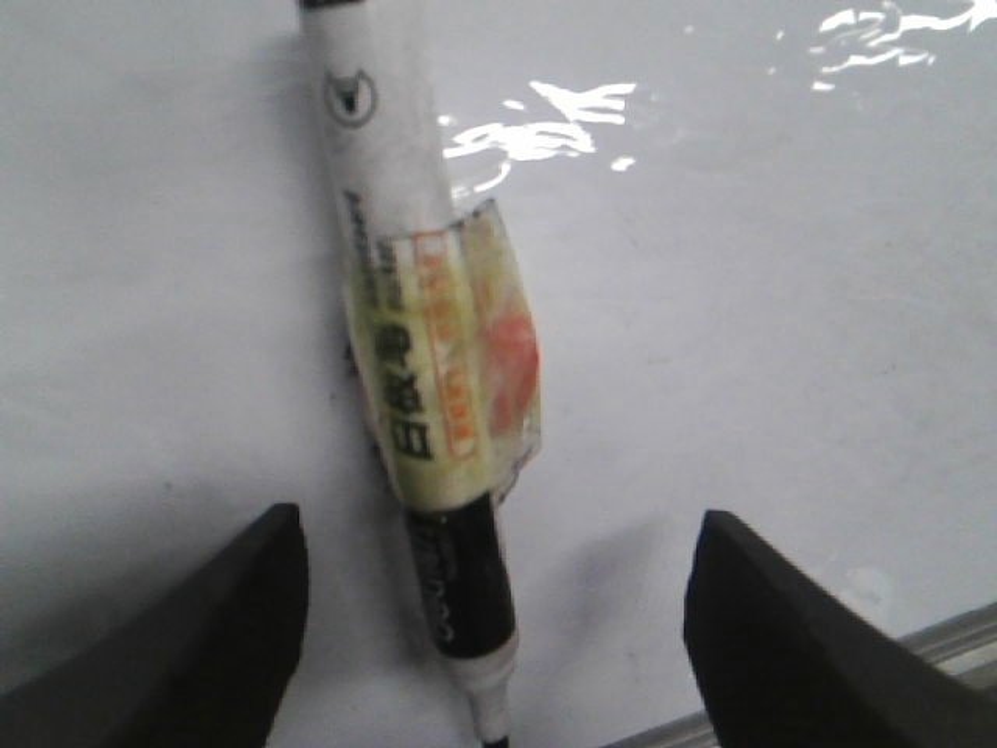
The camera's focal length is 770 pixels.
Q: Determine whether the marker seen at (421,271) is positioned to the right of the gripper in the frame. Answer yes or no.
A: No
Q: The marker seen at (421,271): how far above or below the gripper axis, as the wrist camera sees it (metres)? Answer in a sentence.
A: In the wrist view, the vertical jog that puts the tool tip in line with the marker seen at (421,271) is 0.044 metres up.
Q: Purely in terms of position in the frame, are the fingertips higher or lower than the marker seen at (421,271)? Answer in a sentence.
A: The fingertips are lower in the frame.
